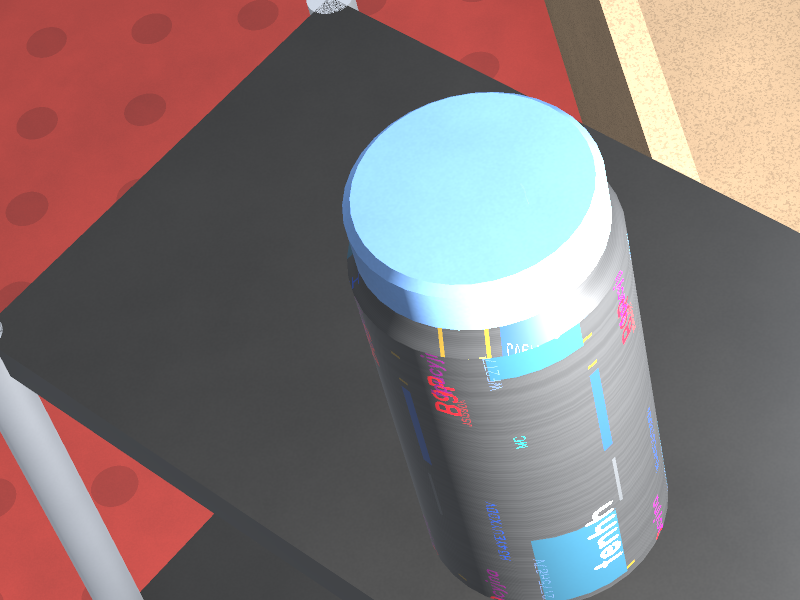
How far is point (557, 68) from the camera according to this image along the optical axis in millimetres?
1138

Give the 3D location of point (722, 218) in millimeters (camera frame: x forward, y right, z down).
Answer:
(649, 88, -22)

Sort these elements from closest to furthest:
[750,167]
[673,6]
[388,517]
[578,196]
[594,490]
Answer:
1. [578,196]
2. [594,490]
3. [388,517]
4. [750,167]
5. [673,6]

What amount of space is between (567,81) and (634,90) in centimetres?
30.8

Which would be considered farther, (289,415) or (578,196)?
(289,415)

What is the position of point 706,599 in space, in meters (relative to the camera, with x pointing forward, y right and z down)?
(0.578, 0.075, 0.073)

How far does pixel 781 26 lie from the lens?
112.5 cm

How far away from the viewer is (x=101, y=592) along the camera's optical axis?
76.9cm

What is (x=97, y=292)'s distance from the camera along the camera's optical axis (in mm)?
672

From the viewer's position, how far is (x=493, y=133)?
508mm

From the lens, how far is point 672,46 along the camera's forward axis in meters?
1.13

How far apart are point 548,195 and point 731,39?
0.65 metres

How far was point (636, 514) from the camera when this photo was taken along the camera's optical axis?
0.57m

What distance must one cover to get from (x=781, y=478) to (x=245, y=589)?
248 mm

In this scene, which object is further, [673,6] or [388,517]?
[673,6]

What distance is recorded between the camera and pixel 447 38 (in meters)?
1.16

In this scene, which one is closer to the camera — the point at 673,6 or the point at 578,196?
the point at 578,196

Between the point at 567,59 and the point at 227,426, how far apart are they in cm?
50.8

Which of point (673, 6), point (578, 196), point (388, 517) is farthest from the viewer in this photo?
point (673, 6)

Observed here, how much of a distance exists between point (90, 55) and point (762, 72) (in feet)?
1.11

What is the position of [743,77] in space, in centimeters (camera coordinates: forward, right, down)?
(110.9, 16.1, -10.4)

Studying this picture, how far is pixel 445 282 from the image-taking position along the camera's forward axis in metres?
0.48

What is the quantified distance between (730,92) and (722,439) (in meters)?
0.52
